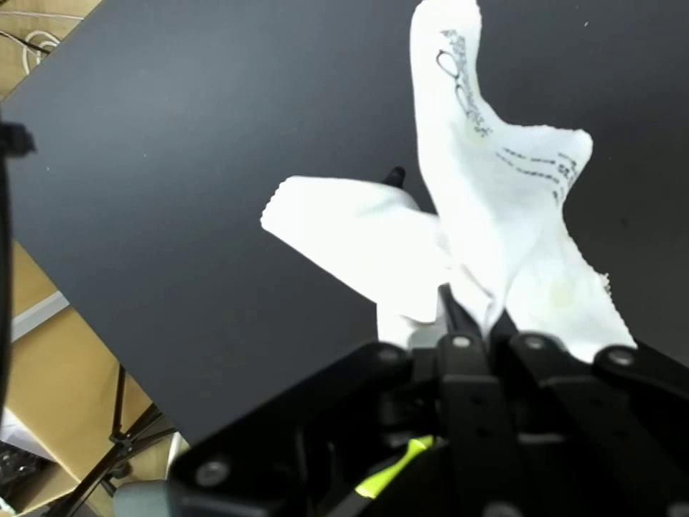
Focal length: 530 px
Question: Which one is less deep in the scene, point x=29, y=297 or point x=73, y=190?
Answer: point x=73, y=190

Question: Which one is less deep in the scene, point x=389, y=139 or point x=355, y=301?
Answer: point x=389, y=139

Question: Determine whether point x=197, y=120 is located at a distance greater than 100 centimetres from the camera. Answer yes or no.
Answer: no

Question: Tell me the distance from the viewpoint to point x=92, y=82. No need to be exact.
Answer: around 49 centimetres

Question: Checking: how far is point x=57, y=151 from my camera right now? No need to be exact.
Answer: around 53 centimetres

